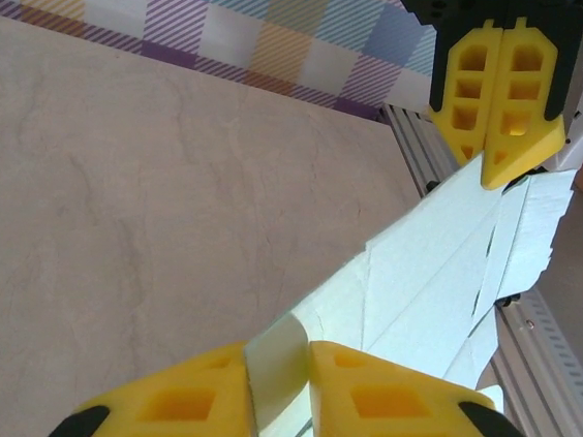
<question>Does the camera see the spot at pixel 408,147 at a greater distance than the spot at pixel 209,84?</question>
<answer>yep</answer>
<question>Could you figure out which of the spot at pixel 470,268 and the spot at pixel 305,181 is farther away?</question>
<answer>I'd go with the spot at pixel 305,181.</answer>
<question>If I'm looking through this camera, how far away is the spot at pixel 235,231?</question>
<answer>Maybe 42.9 centimeters.</answer>
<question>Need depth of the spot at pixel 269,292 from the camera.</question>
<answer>Roughly 39.5 centimeters from the viewpoint.</answer>
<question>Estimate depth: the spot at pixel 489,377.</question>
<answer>Maybe 42.8 centimeters.</answer>
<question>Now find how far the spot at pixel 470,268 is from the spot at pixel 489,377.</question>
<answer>Somewhere around 29.2 centimeters.</answer>
